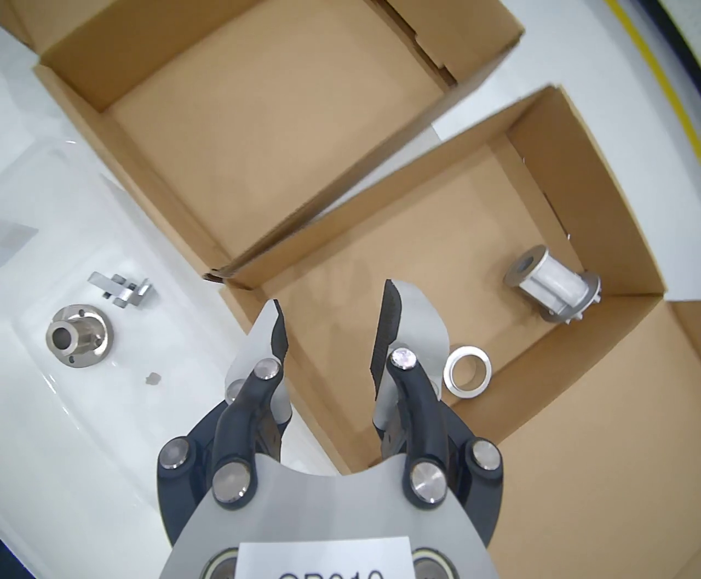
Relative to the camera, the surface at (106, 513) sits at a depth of 22.2 centimeters.
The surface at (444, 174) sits 25.3 centimeters from the camera.
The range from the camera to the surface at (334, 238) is 24.1 centimeters.
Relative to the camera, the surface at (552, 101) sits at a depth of 20.2 centimeters.
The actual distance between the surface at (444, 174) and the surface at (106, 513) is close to 45.4 centimeters.
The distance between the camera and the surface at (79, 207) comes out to 22.5 centimeters.
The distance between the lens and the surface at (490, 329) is 25.4 centimeters.
